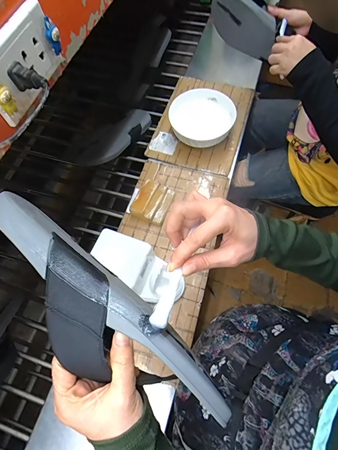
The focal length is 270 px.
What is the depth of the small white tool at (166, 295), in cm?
24.7
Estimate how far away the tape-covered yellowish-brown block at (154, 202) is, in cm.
66.0
